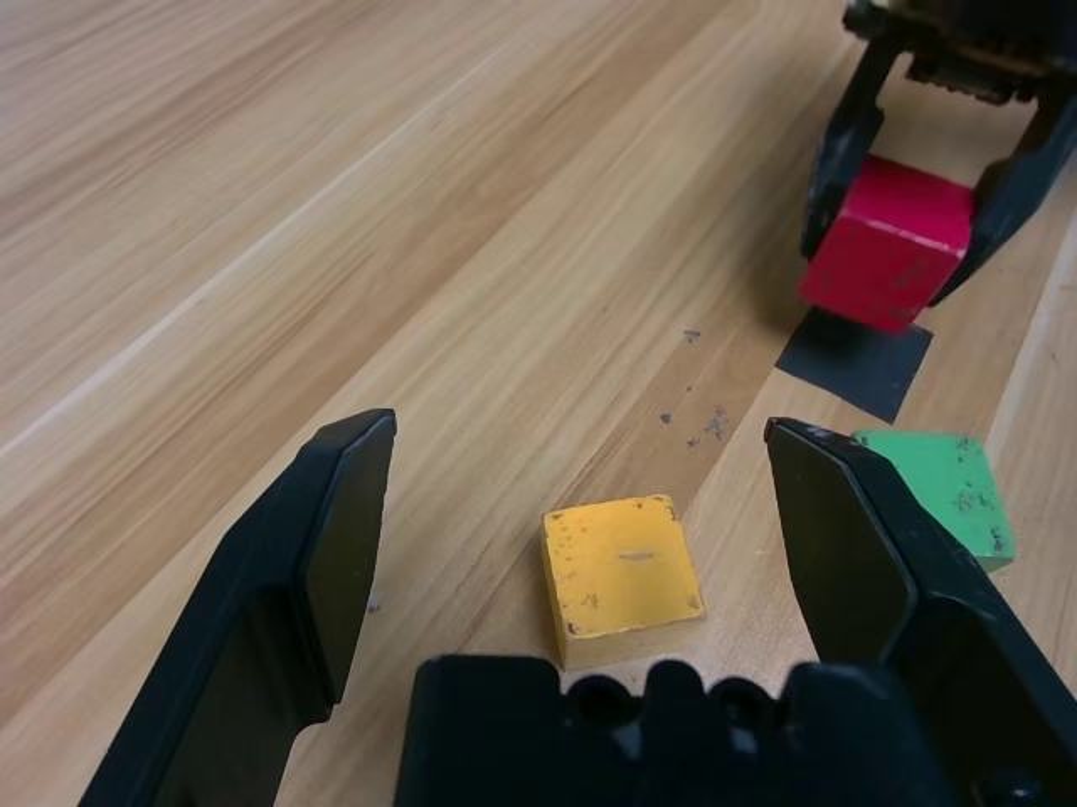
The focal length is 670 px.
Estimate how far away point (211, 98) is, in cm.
35.5
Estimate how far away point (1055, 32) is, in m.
0.190
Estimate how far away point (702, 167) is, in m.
0.325
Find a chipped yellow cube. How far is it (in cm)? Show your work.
Pixel: (623, 570)
Edges: (609, 501), (636, 657)
Size in pixels = √((636 - 609)² + (657 - 501)²) = 158 px
Real size ≈ 4.6 cm
Distance from the camera = focal length · real size / size in pixels = 670 · 4.6 / 158 = 19.5 cm
